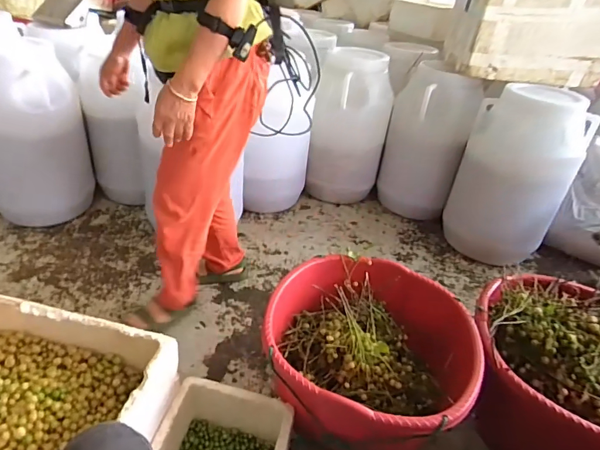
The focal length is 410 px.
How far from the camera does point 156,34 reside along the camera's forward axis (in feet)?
2.916

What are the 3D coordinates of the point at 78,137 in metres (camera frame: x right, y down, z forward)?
(-0.872, -0.343, 1.585)

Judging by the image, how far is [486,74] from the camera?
1.503 meters

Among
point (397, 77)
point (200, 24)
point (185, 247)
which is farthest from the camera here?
point (397, 77)

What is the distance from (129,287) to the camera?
54.35 inches

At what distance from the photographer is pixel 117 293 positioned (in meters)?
1.358

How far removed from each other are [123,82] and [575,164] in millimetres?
1378

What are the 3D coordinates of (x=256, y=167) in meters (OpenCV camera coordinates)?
(-0.195, -0.255, 1.808)

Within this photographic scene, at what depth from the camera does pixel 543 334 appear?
87.3cm

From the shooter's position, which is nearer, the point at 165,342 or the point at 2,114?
the point at 165,342

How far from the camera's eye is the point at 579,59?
1.395 metres

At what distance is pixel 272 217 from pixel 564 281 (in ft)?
3.714

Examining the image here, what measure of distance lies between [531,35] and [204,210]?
1222mm

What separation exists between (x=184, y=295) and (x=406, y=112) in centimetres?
119.5

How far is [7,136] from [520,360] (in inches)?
67.68

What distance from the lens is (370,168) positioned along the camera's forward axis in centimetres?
192.2

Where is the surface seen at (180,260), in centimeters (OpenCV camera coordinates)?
(-32.4, 9.4, 109.9)

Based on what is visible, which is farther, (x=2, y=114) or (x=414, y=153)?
(x=414, y=153)

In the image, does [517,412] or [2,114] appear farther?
[2,114]

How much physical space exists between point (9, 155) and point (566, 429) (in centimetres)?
182.2

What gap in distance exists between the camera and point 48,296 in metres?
1.313

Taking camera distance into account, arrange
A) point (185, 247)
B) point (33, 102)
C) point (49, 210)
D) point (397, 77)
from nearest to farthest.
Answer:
1. point (185, 247)
2. point (33, 102)
3. point (49, 210)
4. point (397, 77)

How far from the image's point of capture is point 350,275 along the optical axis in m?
1.126
